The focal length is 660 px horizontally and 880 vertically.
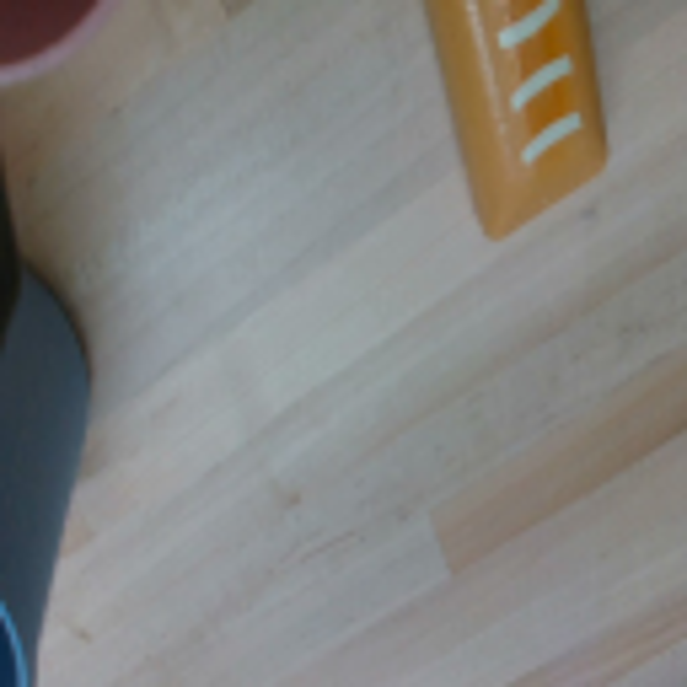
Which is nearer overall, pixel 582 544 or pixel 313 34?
pixel 313 34

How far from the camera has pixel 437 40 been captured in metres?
0.219

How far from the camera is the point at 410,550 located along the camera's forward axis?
0.993 feet

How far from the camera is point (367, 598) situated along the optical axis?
309 millimetres

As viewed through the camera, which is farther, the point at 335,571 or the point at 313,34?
the point at 335,571

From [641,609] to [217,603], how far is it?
0.691ft

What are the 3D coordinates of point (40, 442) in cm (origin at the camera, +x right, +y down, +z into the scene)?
(-9.0, 2.2, 19.8)

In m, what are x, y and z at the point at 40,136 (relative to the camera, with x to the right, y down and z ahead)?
(-0.099, -0.050, 0.219)

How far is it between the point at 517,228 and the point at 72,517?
196mm

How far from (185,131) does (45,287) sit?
6.6cm

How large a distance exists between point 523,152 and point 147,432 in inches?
6.35

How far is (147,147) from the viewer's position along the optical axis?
0.736 ft

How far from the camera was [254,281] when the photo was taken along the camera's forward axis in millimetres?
247

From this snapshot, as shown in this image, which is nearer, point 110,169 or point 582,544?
point 110,169

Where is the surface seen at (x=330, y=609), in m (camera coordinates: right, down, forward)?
(-0.007, 0.093, 0.308)

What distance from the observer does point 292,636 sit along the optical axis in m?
0.311

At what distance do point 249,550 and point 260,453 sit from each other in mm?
38

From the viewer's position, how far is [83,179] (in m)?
0.226

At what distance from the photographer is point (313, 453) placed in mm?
277

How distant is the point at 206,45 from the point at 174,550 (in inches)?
6.21

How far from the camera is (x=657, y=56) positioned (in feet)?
0.779
